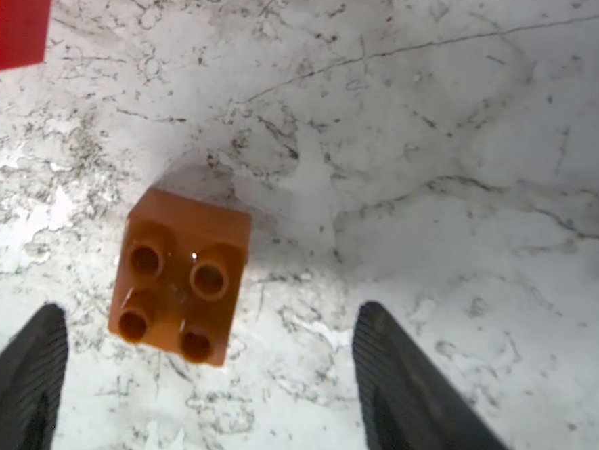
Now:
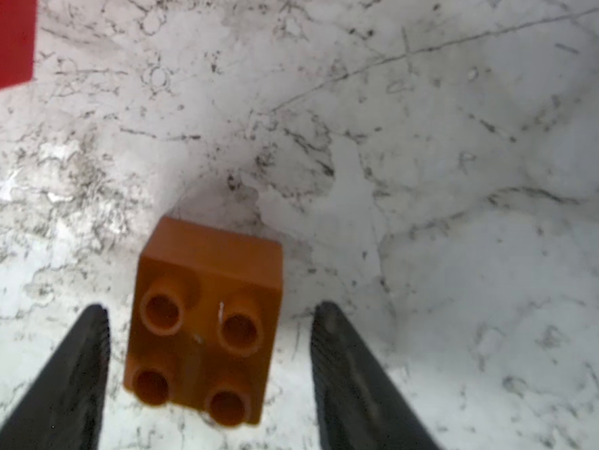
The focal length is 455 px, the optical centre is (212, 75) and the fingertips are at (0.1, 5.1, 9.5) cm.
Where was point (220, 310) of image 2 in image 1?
[194, 262]
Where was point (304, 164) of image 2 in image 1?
[273, 147]
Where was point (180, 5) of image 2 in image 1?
[174, 5]
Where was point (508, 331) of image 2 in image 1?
[441, 301]
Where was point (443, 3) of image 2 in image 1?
[395, 16]
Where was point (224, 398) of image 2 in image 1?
[193, 337]
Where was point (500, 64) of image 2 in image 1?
[440, 70]
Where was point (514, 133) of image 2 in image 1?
[450, 129]
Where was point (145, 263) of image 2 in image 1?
[132, 225]
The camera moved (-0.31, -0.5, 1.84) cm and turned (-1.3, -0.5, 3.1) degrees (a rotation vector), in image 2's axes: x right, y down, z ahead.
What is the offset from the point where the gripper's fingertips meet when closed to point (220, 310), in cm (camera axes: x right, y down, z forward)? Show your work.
In image 1: (194, 262)
Lens distortion: small
With the camera's turn undone = (194, 262) rotated by (1.3, 0.5, -3.1) degrees = (208, 251)
Disparity in y = 251 - 310 = -59 px
Pixels from centre = 251 - 75 = 176 px
Depth = (focal length · move down - pixels from centre · move ahead) / disparity = (455 · (-0.5) - 176 · 1.84) / (-59) = (-227.5 - 323.84) / (-59) = -551.34 / (-59) = 9.3 cm
Right of the camera ≈ 0.2 cm
Down from the camera ≈ 4.5 cm
From the fingertips = (right, down, depth) - fingertips = (0.2, 4.5, 9.3) - (0.1, 5.1, 9.5) = (0.1, -0.6, -0.2) cm
Would the fingertips close on that exact spot? yes
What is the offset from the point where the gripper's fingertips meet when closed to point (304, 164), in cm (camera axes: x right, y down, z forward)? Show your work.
In image 1: (273, 147)
Lens distortion: small
With the camera's turn undone = (273, 147) rotated by (1.3, 0.5, -3.1) degrees = (280, 133)
Disparity in y = 133 - 164 = -31 px
Pixels from centre = 133 - 75 = 58 px
Depth = (focal length · move down - pixels from centre · move ahead) / disparity = (455 · (-0.5) - 58 · 1.84) / (-31) = (-227.5 - 106.72) / (-31) = -334.22 / (-31) = 10.8 cm
Right of the camera = (x - centre x) · depth / focal length = (304 - 212) · 10.8 / 455 = 2.2 cm
Down from the camera = (y - centre y) · depth / focal length = (164 - 75) · 10.8 / 455 = 2.1 cm
From the fingertips = (right, down, depth) - fingertips = (2.2, 2.1, 10.8) - (0.1, 5.1, 9.5) = (2.1, -3.0, 1.3) cm
Would the fingertips close on that exact spot? no
